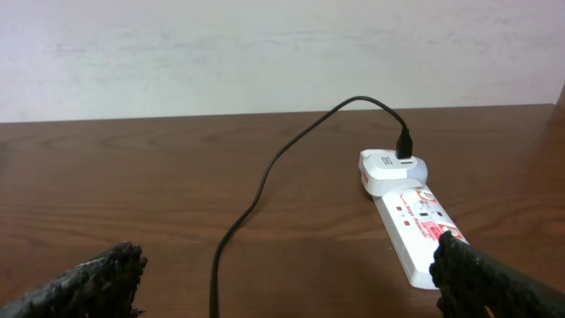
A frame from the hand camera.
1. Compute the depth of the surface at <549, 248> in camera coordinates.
About 29.9 cm from the camera.
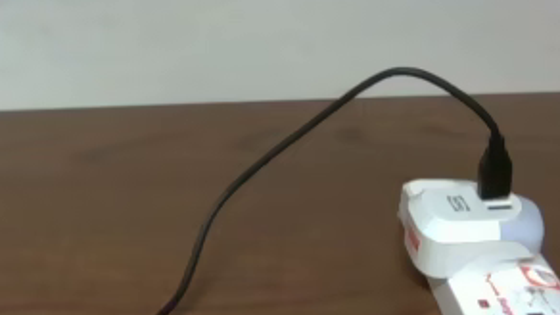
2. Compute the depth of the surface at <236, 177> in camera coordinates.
About 48.7 cm from the camera.
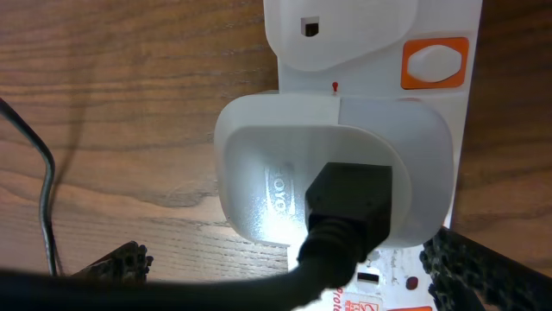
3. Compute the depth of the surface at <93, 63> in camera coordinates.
About 15.6 cm from the camera.
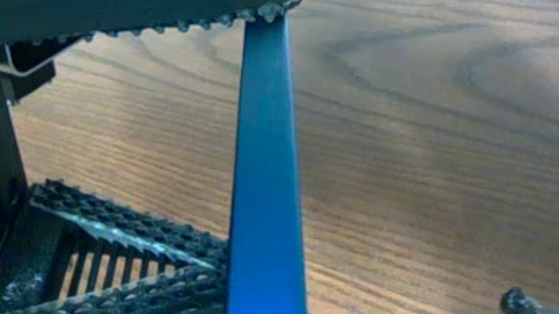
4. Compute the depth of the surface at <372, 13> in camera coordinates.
About 40.8 cm from the camera.
